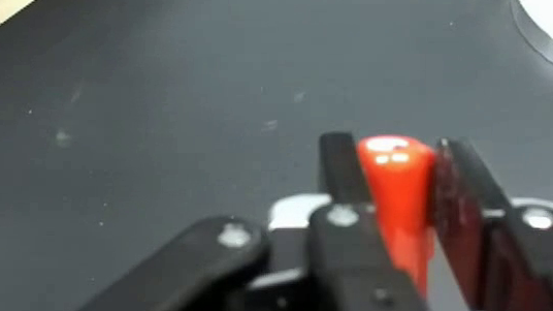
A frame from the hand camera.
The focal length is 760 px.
### From the camera's point of view, how much farther is the spot at pixel (513, 156) than the spot at pixel (344, 229) (m)?
0.297 meters, approximately.

### From the camera's point of view, how much farther is the spot at pixel (50, 53) than the spot at pixel (184, 256) (m)?
0.385 meters, approximately.

### Tell me how far into the scene the spot at pixel (222, 40) sits, measured from the camera. Give it in m.
Its depth is about 0.496 meters.

### Give the depth of the spot at pixel (104, 155) relative to the camera. Give it in m.
Roughly 0.444 meters from the viewpoint.

### Guess how far the spot at pixel (152, 184) is from the lens. Give it in m.
Depth: 0.429 meters.

### Determine the distance from the spot at pixel (50, 53) to the spot at pixel (152, 184). Give it in m.
Estimated: 0.138 meters.

